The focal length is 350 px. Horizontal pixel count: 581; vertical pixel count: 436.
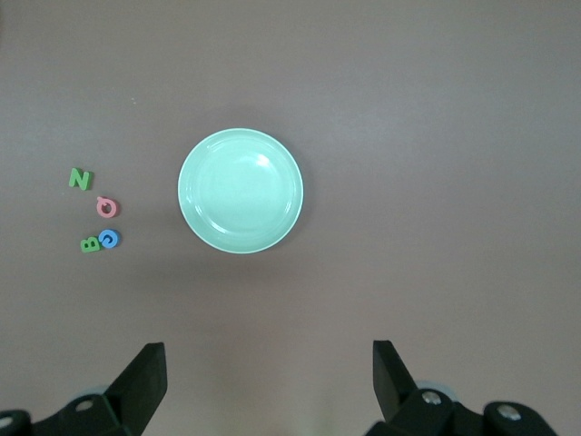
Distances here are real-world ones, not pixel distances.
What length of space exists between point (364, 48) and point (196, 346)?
57.5 cm

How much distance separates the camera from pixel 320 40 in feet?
1.783

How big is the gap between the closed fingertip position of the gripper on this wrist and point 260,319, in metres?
0.469

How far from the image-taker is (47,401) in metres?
0.646

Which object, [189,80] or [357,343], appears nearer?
[189,80]

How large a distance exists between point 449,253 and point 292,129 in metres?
0.336

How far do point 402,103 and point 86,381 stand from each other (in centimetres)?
74.0

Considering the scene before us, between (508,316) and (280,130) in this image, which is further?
(508,316)

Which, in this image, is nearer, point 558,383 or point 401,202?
point 401,202

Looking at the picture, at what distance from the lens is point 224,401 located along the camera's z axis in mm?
642

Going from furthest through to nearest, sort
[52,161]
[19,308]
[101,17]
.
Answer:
1. [19,308]
2. [52,161]
3. [101,17]

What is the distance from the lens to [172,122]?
1.856ft

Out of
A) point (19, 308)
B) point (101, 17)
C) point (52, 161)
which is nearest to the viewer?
point (101, 17)

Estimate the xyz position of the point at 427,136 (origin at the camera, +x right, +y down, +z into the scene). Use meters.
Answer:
(0.217, -0.133, 0.563)

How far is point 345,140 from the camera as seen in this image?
566 millimetres

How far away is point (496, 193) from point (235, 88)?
45.8 cm

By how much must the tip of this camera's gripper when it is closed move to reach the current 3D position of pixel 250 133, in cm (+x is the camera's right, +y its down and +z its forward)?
(-5.5, -19.4, 38.1)

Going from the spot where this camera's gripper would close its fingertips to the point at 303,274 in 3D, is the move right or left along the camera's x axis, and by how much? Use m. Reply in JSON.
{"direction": "right", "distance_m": 0.030}

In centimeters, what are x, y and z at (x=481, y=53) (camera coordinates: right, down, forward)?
(29.5, -25.9, 54.2)

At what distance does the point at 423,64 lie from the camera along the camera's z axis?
54.6 cm

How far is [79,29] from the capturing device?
1.791 feet

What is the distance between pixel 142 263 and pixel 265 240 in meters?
0.221

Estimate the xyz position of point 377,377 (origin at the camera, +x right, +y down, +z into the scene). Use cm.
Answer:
(3.4, 6.3, 13.9)

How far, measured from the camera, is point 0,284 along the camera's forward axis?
24.16 inches

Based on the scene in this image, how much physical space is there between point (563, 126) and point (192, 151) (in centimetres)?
59.1

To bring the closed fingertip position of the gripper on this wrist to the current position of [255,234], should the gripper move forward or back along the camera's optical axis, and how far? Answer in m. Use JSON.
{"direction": "forward", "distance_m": 0.422}

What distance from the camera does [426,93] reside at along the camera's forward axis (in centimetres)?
55.3
